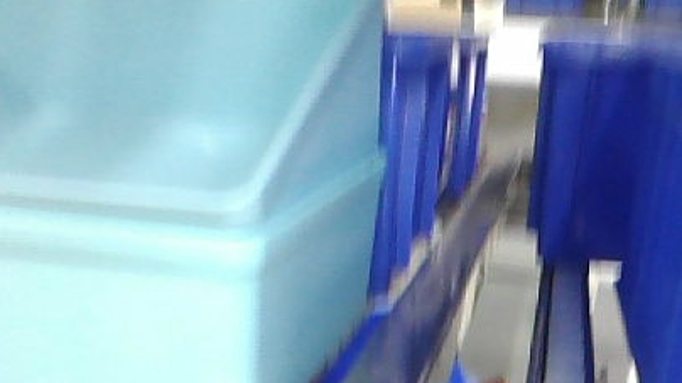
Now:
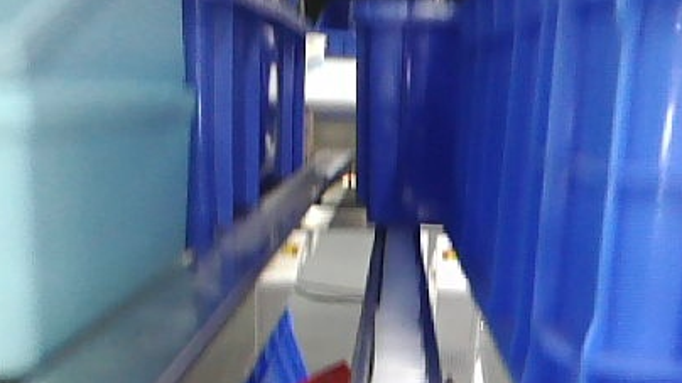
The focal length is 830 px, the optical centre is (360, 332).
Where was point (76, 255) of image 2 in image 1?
[284, 347]
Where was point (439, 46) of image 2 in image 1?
[626, 88]
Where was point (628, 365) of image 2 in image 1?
out of view
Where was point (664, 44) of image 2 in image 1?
out of view
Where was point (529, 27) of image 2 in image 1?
out of view
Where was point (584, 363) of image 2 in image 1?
out of view
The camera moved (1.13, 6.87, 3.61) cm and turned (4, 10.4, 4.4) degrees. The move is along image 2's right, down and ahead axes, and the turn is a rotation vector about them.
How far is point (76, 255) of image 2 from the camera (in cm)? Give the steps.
In image 1: (284, 347)
Lens distortion: small
With the camera's turn undone = (284, 347) rotated by (-4, -10.4, -4.4) degrees = (131, 419)
Parallax in y = 419 - 255 = 164 px
Pixels from centre = 419 - 332 = 87 px
Depth = (focal length * move down - pixels from centre * move ahead) / parallax = (830 * 6.87 - 87 * 3.61) / 164 = (5702.1 - 314.07) / 164 = 5388.03 / 164 = 32.9 cm
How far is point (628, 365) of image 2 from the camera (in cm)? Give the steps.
In image 1: out of view, so can't triangulate
Depth by eye ~ 23.5 cm
